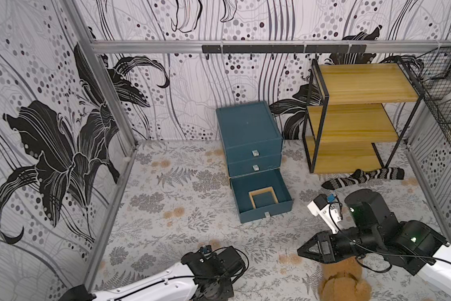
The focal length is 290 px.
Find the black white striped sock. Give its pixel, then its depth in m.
(358, 176), 1.094 m
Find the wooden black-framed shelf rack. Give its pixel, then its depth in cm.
(346, 110), 113.6 cm
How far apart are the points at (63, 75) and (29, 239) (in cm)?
45.7
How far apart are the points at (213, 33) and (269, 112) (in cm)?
30.8
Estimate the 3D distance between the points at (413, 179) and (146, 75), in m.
1.06
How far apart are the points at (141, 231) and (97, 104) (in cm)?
46.8
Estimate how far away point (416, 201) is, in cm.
105.0
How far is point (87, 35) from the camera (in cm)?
89.8
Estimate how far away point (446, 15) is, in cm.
88.9
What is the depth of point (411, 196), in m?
1.06
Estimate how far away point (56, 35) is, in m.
0.81
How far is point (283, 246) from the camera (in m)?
0.94
